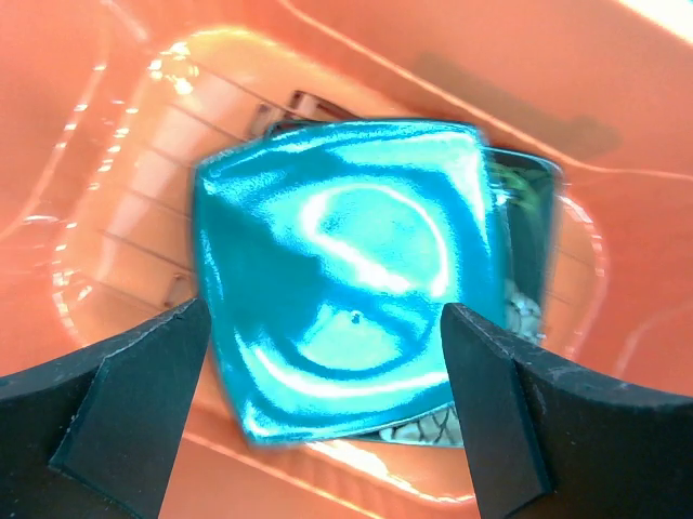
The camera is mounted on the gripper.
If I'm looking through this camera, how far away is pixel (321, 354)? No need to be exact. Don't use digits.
Twenty-three centimetres.
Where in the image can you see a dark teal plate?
(347, 269)
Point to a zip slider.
No zip slider visible.
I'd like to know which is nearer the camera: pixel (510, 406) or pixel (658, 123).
Pixel (510, 406).
